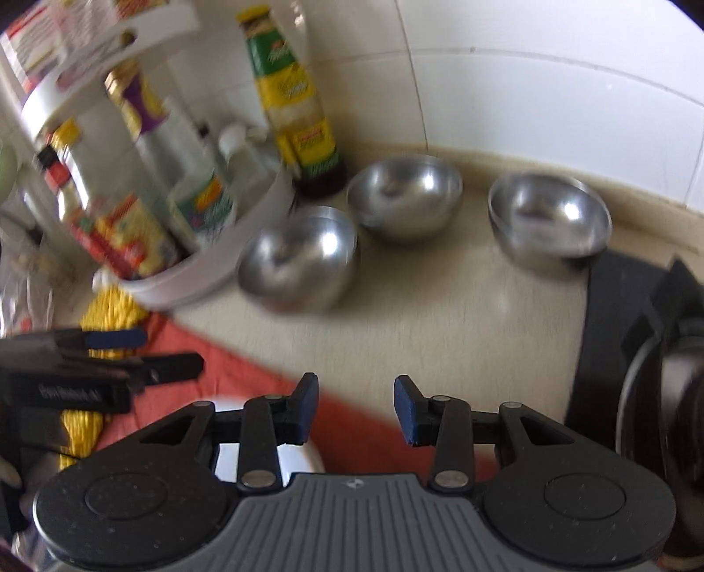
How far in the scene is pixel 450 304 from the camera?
27.1 centimetres

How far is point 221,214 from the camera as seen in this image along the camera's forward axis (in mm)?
308

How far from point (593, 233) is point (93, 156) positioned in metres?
0.47

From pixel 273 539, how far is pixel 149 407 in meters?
0.32

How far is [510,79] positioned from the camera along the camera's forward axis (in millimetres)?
239

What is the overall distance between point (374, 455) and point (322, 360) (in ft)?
0.31

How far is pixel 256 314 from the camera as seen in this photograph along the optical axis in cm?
32.2

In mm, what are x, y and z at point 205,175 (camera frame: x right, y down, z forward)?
(-147, -128, 279)

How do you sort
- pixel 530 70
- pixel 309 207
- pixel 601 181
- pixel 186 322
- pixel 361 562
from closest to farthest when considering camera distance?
pixel 361 562
pixel 530 70
pixel 601 181
pixel 186 322
pixel 309 207

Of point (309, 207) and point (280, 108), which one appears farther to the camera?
point (309, 207)

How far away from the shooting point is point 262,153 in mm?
437

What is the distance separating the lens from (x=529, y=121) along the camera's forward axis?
0.26 meters

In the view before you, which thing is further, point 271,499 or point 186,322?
point 186,322

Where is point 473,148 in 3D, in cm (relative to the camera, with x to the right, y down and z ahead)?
(13.4, -18.0, 32.7)

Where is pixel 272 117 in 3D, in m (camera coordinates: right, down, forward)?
(-0.095, -0.214, 0.321)

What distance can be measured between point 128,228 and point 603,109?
487mm

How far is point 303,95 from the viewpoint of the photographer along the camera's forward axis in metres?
0.31

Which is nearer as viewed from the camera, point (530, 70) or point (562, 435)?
point (562, 435)

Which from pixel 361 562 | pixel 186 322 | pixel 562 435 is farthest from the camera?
pixel 186 322

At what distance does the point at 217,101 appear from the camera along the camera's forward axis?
1.455 feet

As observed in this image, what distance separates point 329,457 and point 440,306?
0.497ft

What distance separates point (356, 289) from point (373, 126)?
22.3cm

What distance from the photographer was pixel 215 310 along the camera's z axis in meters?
0.34
